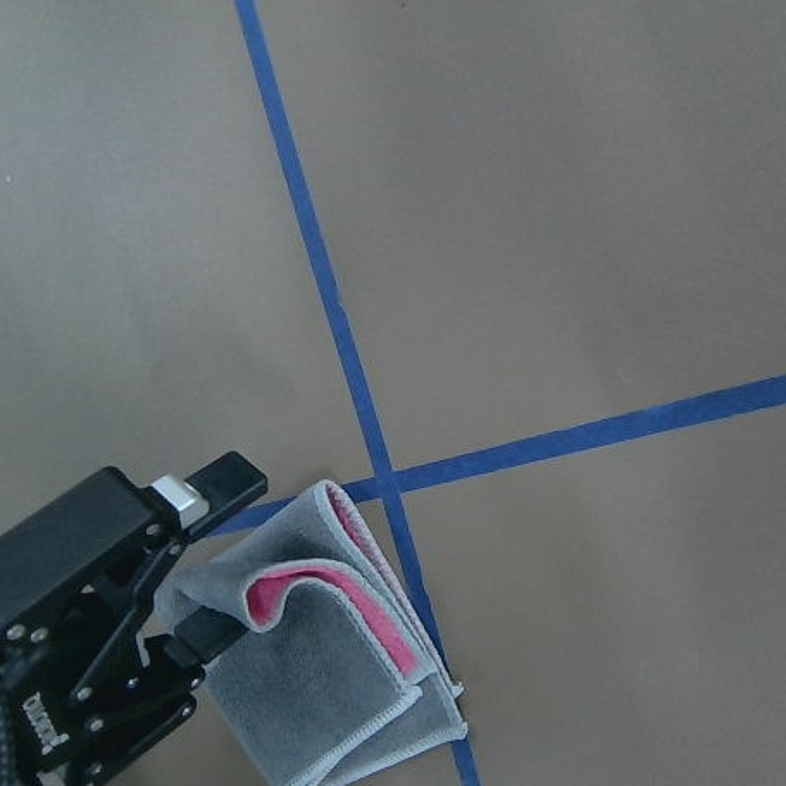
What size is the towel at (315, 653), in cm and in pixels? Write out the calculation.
Real size ≈ 12.4 cm
Edges: (244, 540), (387, 766)
Size in the image = √((387 − 244)² + (766 − 540)²) = 267 px
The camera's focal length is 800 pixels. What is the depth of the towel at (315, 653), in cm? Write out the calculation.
Distance from the camera = focal length × real size / size in the image = 800 × 12.4 / 267 = 37.2 cm
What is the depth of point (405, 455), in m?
0.347
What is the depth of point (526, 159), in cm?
30.7
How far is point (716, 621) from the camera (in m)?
0.296
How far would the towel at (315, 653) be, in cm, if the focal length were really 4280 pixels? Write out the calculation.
Distance from the camera = focal length × real size / size in the image = 4280 × 12.4 / 267 = 198.8 cm
